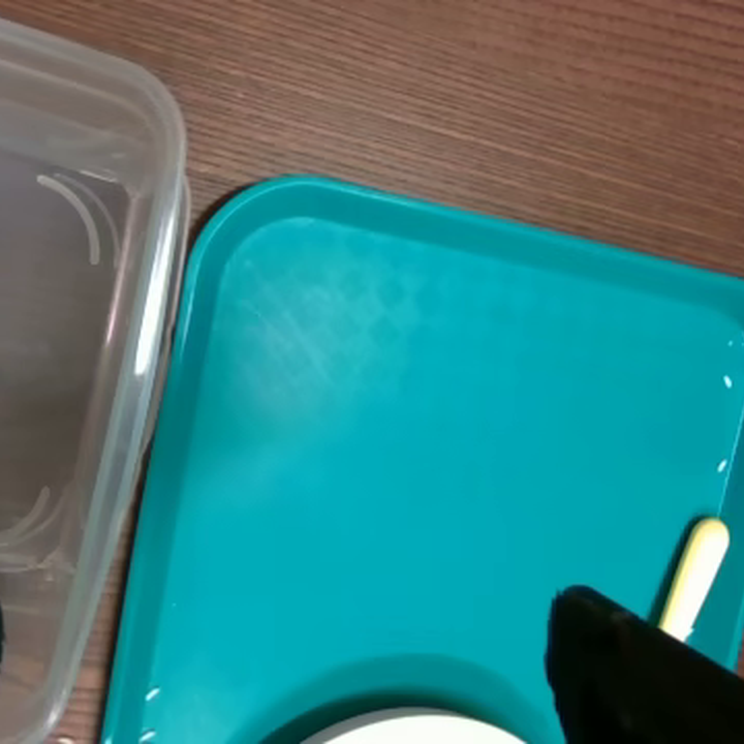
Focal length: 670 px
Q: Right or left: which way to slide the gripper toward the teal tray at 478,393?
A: right
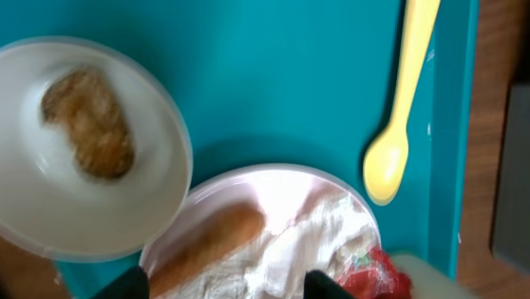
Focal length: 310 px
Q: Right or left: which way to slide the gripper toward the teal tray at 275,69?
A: right
